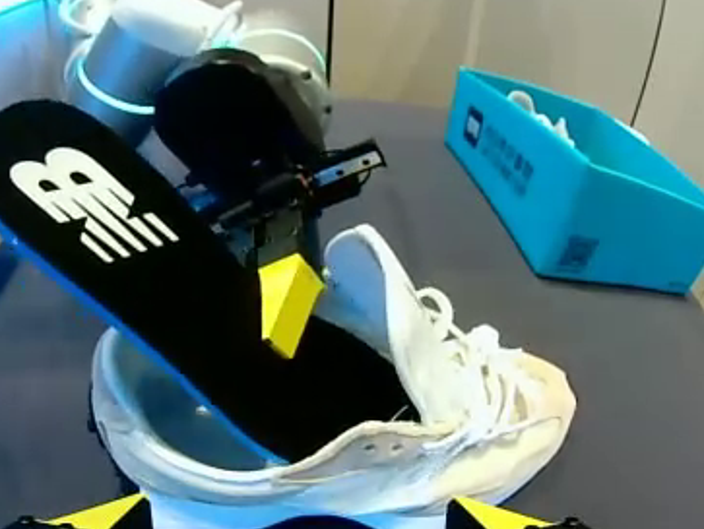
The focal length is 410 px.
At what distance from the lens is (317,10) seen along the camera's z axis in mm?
1330

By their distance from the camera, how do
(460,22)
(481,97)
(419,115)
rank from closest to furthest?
(481,97) < (419,115) < (460,22)

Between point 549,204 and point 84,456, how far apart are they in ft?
1.542

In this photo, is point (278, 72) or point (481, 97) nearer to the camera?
point (278, 72)

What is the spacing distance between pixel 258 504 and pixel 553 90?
198.7 centimetres

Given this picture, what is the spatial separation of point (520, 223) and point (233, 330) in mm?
399

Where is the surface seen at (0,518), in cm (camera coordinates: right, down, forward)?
(-23.1, 15.4, 15.3)

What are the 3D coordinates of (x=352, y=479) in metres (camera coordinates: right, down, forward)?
(0.002, 0.094, 0.162)

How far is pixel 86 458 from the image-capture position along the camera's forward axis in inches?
8.06

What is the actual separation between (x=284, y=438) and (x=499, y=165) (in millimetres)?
463

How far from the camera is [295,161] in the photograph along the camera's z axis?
0.218 metres

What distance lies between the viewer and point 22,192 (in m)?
0.084

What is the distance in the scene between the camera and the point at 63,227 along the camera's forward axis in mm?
92

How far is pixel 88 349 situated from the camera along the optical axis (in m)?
0.275

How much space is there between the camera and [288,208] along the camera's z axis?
8.08 inches

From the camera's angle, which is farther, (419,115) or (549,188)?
(419,115)

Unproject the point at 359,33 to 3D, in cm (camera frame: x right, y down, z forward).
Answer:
(5.8, -92.1, 143.4)

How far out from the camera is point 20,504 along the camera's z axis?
0.543 feet

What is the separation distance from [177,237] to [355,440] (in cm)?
10.0

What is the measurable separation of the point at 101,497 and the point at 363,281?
0.206 meters

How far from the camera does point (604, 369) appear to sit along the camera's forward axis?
32.5 centimetres

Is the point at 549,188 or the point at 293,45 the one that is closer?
the point at 293,45

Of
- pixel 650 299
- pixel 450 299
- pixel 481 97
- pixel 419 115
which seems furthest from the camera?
pixel 419 115
